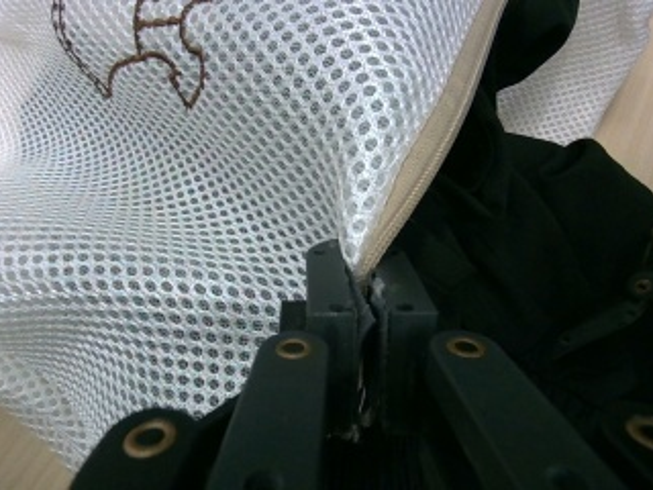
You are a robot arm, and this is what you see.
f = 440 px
Tell me if the bag at pixel (x=413, y=174) is nearer to the camera than 6.8 cm. No.
Q: distance between the bag at pixel (x=413, y=174) and the spot at pixel (x=456, y=374)? 5.0 cm.
What's the depth to the spot at pixel (x=447, y=464)? 6.6 cm.
Check which of the spot at pixel (x=566, y=319) and the spot at pixel (x=456, y=374) is farther from the camera. The spot at pixel (x=566, y=319).
Distance from the spot at pixel (x=209, y=227) to the spot at pixel (x=617, y=360)? 18.1 cm.
Please report the distance between the lens and the spot at pixel (x=317, y=233). 12.7 cm.
what is distance of the spot at pixel (x=617, y=360) to the camera 19.4 cm.
